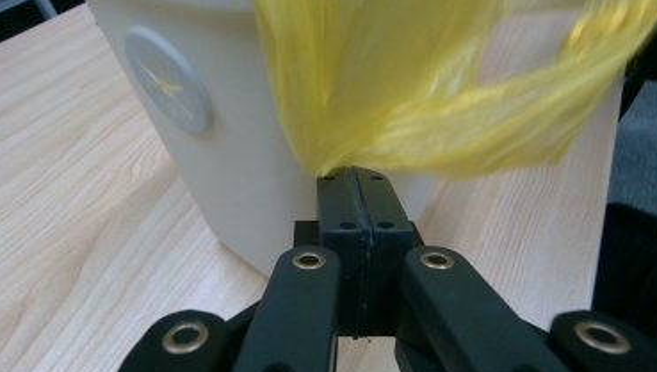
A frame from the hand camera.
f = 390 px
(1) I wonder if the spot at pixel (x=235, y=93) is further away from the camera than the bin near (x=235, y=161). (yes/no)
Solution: no
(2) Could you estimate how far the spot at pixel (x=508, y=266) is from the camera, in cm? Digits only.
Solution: 19.9
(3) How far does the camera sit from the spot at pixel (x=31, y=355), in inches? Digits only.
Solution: 7.1
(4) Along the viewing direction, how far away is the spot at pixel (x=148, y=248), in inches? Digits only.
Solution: 8.7
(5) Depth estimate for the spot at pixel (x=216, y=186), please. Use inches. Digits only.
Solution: 6.3
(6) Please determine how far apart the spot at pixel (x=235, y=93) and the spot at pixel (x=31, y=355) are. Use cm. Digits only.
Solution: 18.5
